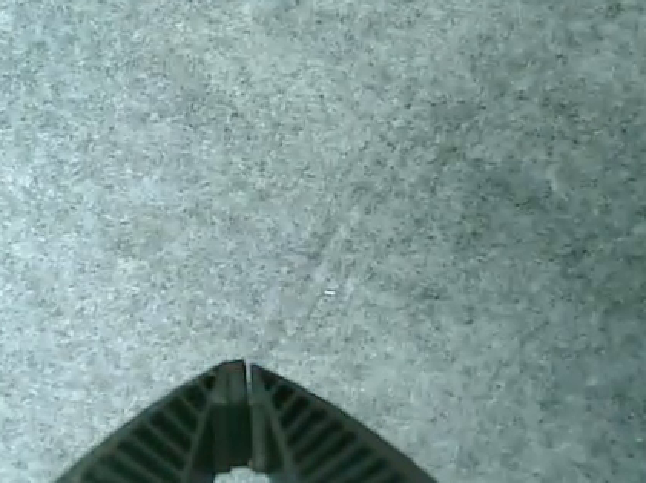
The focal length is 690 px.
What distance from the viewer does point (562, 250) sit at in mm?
229

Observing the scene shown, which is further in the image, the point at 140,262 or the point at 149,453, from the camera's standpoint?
the point at 140,262

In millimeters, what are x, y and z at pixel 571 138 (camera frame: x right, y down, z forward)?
(79, -32, 226)

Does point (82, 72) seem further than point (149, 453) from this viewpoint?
Yes

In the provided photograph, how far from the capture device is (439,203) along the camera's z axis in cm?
22.8

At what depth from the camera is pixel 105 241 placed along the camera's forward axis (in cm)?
22.6

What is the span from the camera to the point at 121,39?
222mm

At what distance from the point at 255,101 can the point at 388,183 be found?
0.05 metres

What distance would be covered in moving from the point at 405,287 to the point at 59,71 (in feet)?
0.44

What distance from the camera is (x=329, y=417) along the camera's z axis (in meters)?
0.11

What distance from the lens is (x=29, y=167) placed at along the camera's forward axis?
0.735 ft

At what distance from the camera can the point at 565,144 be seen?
8.90 inches

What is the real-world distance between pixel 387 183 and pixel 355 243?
2.2 cm

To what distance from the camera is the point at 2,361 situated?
228mm

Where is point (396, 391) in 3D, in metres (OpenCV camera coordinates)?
(0.025, 0.051, 0.234)

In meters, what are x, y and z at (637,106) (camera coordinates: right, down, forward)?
(0.098, -0.042, 0.225)

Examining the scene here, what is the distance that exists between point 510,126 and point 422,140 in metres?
0.03

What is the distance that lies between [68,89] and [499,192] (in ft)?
0.47

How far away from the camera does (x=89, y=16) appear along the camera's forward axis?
22.1 centimetres

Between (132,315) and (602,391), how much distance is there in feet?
0.52
